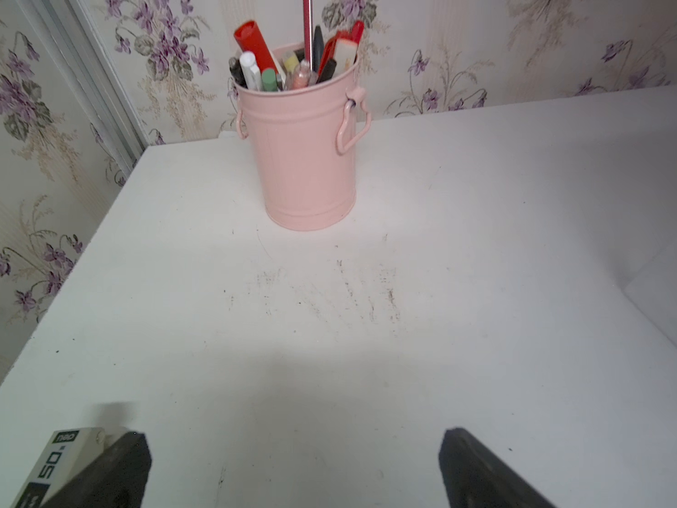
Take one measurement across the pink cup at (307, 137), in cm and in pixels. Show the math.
Actual size ≈ 11.1 cm
Opposite edges: (297, 90), (326, 226)
Size in the image = √((326 − 297)² + (226 − 90)²) = 139 px
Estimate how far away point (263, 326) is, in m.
0.232
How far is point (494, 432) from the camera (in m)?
0.169
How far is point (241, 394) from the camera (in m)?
0.203
